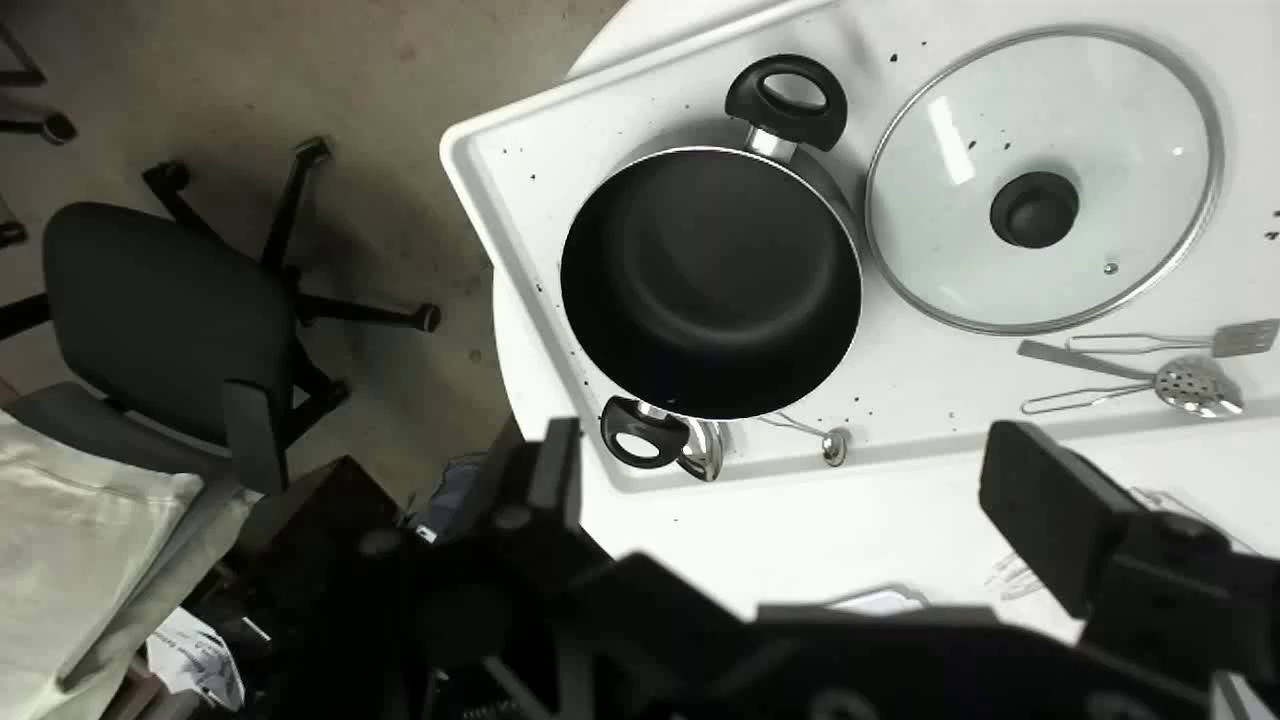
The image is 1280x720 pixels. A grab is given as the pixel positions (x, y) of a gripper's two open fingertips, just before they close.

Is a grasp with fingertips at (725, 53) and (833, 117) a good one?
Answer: No

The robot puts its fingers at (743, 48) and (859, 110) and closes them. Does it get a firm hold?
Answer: Yes

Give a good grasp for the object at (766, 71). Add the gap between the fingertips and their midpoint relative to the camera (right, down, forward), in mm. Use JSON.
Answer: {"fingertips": [[732, 124], [856, 89]], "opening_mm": 88, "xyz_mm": [106, -180, 516]}

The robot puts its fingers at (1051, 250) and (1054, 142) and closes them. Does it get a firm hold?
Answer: Yes

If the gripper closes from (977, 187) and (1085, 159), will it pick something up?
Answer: No

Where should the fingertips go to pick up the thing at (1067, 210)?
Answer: [[977, 228], [1085, 176]]

